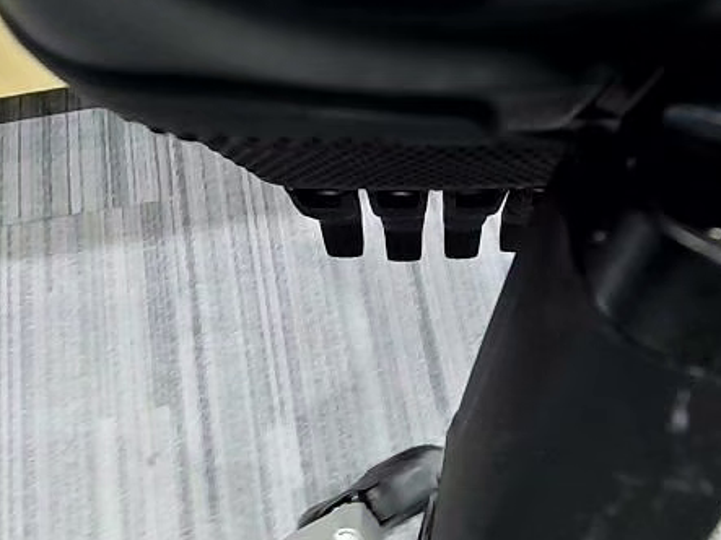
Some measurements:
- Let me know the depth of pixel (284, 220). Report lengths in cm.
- approx. 68.9 cm
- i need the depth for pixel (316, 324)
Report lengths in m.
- approx. 0.636 m
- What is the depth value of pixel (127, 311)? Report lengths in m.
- approx. 0.667 m
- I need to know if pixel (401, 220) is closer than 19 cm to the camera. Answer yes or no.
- yes
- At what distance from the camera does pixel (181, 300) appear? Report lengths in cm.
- approx. 66.6 cm
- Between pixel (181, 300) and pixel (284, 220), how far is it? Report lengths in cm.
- approx. 16.5 cm
